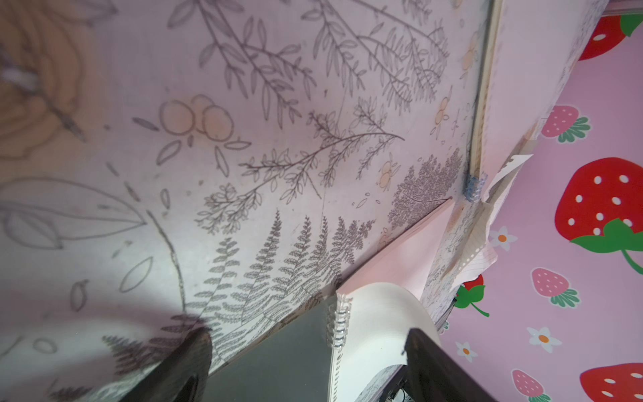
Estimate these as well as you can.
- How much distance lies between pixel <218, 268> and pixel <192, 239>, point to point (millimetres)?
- 16 mm
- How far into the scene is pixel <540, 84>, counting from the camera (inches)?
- 10.5 in
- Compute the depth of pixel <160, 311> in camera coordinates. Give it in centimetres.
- 7.6 cm
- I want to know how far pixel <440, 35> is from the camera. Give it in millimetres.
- 116 mm
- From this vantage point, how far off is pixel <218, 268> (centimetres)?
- 8.4 cm
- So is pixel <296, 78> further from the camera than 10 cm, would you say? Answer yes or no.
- no
